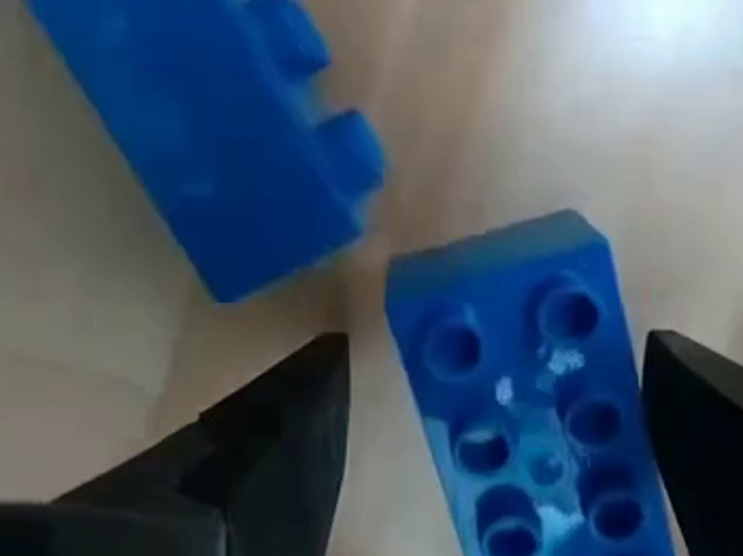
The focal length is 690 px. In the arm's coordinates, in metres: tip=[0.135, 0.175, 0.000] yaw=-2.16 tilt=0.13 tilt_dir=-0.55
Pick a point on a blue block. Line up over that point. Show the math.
Blue block: pixel (535, 416)
Going straight down, the gripper lands at: (492, 364)
Gap right in the picture ≈ 0.006 m
Gap up in the picture ≈ -0.003 m
Picture right, in the arm's axes = (cos(yaw), sin(yaw)) = (cos(-2.16), sin(-2.16)) = (-0.556, -0.831)
Picture up, in the arm's axes = (-sin(yaw), cos(yaw)) = (0.831, -0.556)
Move = gap right * picture right + gap up * picture up = 0.006 * (-0.556, -0.831) + (-0.003) * (0.831, -0.556) = (-0.006, -0.003) m
New position = tip + move = (0.135, 0.175) + (-0.006, -0.003) = (0.129, 0.172) m
Length of the move = sqrt((-0.006)^2 + (-0.003)^2) = 0.007 m
Lined up already (within 0.02 m)? 0.007 < 0.02, so yes
